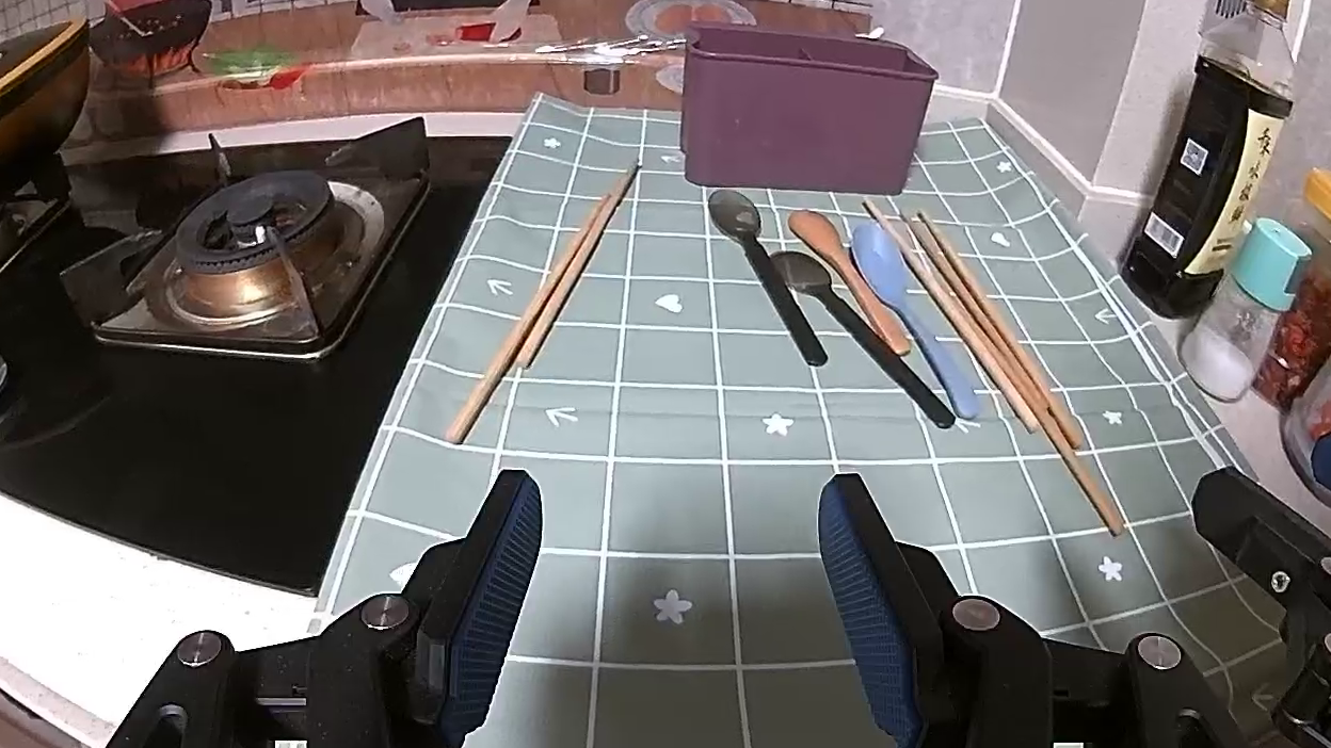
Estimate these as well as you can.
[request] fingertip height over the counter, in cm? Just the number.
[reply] 11.6
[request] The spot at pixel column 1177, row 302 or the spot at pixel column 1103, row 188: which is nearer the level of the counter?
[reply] spot at pixel column 1177, row 302
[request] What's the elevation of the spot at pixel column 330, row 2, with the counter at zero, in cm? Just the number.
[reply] 11.8
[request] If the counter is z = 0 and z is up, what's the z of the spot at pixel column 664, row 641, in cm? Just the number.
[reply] 0.0
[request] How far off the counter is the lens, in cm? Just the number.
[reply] 22.3
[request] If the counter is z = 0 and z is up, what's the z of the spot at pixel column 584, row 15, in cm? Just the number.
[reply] 9.3
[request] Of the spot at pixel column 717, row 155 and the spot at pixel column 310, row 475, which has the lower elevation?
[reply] spot at pixel column 310, row 475
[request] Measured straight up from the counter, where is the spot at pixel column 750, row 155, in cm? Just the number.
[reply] 2.7
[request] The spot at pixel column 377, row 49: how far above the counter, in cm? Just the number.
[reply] 6.5
